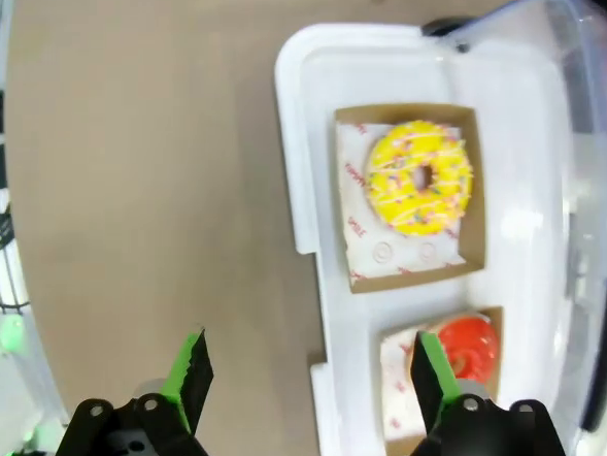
**Let me know the depth of the surface at (489, 118).
(A) 20.4 centimetres
(B) 13.0 centimetres
(C) 50.0 centimetres
(D) 31.9 centimetres**
D

**So how far away from us is the surface at (565, 268) in this picture?
(A) 9.3 centimetres
(B) 18.0 centimetres
(C) 34.6 centimetres**
C

**Along the viewing direction, how far away is the surface at (361, 268)?
(A) 31.0 centimetres
(B) 55.8 centimetres
(C) 100.7 centimetres**
A

**Report the depth value at the surface at (589, 214).
(A) 68.9 centimetres
(B) 32.0 centimetres**
B

**Camera-to-surface at (207, 124) range?
(A) 28.4 centimetres
(B) 61.3 centimetres
(C) 89.9 centimetres
(D) 41.7 centimetres**
A

**Between the surface at (207, 124) and the surface at (361, 268), what's the distance?
(A) 6.1 centimetres
(B) 17.4 centimetres
(C) 10.3 centimetres**
B

**Looking at this photo, is the surface at (65, 420) farther from the camera than the surface at (229, 352)?
(A) Yes
(B) No**
A

**Please determine how far apart the surface at (65, 420) and the surface at (589, 214) are.
(A) 112.2 centimetres
(B) 75.6 centimetres
(C) 166.5 centimetres**
B

